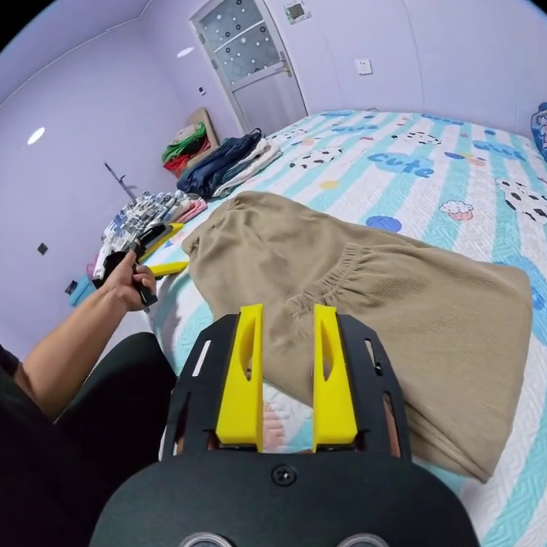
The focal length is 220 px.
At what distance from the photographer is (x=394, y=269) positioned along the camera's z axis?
0.28 meters

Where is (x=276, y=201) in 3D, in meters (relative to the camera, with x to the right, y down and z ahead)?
(0.005, -0.167, 0.493)

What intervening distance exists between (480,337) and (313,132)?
3.954 ft

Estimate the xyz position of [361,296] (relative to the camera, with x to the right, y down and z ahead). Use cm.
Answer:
(11.9, 2.9, 27.6)

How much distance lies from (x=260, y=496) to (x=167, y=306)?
48.7 cm

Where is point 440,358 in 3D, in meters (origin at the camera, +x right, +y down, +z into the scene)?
(0.198, 0.094, 0.196)

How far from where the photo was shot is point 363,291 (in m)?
0.28

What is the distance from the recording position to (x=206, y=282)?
40.1cm

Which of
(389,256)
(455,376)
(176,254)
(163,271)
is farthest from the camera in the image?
(176,254)

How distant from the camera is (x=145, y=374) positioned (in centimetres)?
35.6

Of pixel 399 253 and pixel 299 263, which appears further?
pixel 299 263

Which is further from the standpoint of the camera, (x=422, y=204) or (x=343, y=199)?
(x=343, y=199)

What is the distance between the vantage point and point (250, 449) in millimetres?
52

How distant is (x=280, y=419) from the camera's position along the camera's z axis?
0.739ft

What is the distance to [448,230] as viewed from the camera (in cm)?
32.9

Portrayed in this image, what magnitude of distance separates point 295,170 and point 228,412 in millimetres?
780

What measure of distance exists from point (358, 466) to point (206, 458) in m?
0.04

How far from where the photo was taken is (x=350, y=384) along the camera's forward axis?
0.07m

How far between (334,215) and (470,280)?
12.23 inches

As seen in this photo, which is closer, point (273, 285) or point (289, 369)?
point (289, 369)

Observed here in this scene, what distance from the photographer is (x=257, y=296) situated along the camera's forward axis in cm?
34.2

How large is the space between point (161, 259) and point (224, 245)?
271 mm

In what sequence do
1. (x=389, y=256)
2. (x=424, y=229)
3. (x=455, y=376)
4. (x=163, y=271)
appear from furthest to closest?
(x=163, y=271) → (x=424, y=229) → (x=389, y=256) → (x=455, y=376)
